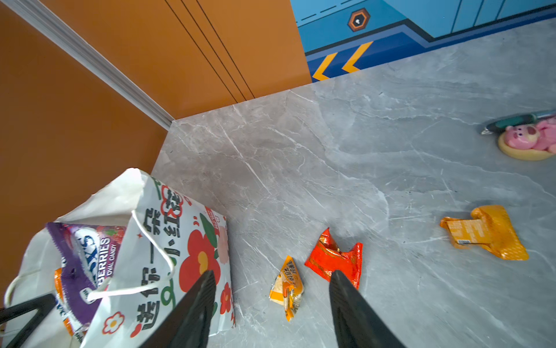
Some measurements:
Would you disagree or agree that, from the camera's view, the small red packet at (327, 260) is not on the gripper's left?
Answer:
agree
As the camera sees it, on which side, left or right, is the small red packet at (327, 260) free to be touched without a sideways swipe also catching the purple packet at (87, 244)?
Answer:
right
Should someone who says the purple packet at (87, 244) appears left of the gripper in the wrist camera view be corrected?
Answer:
no
